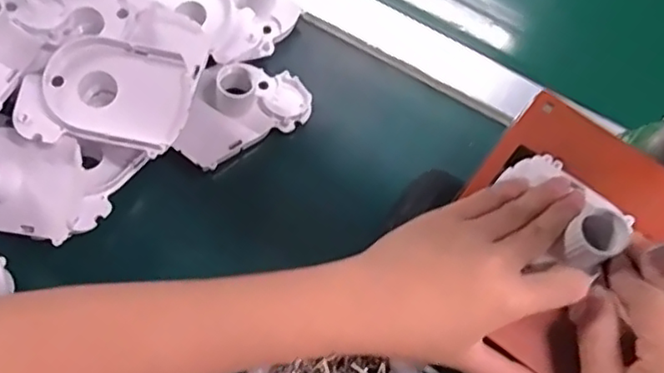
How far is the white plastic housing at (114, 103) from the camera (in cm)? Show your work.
Edges: (41, 75), (189, 109)
Real span ≈ 9.6 cm
Span in the image = √((189 − 41)² + (109 − 75)²) = 152 px
Focal length ≈ 600 px
Depth = focal length × real span / span in the image = 600 × 9.6 / 152 = 37.9 cm
